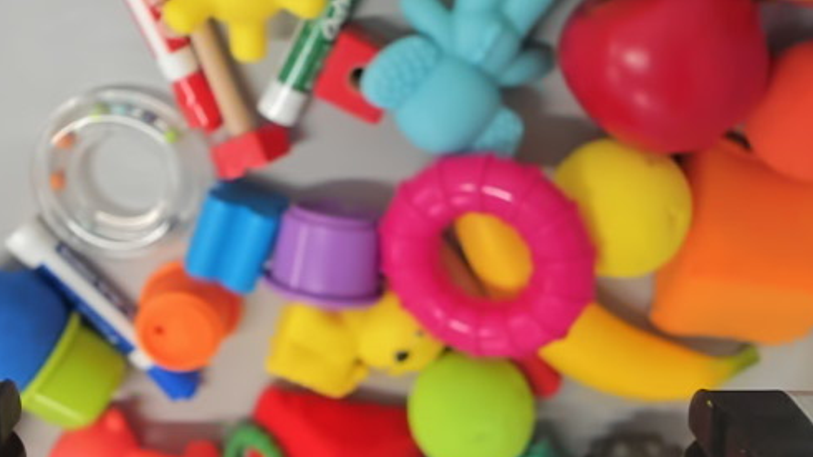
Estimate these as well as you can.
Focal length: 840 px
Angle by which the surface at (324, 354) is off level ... 20 deg
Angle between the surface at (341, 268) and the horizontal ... 21 deg
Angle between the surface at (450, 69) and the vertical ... 64 deg
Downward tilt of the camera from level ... 68 deg
